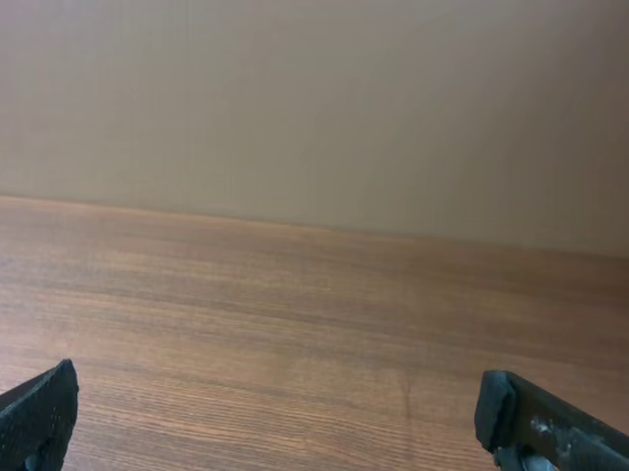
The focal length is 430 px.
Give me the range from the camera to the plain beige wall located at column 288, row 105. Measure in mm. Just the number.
573
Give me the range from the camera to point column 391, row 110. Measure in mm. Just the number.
570
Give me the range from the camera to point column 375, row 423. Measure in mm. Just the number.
320
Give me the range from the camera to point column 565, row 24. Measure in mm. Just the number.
518
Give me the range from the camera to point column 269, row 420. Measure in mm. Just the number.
311
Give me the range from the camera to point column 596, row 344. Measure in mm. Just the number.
436
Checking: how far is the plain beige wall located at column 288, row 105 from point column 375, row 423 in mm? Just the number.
413
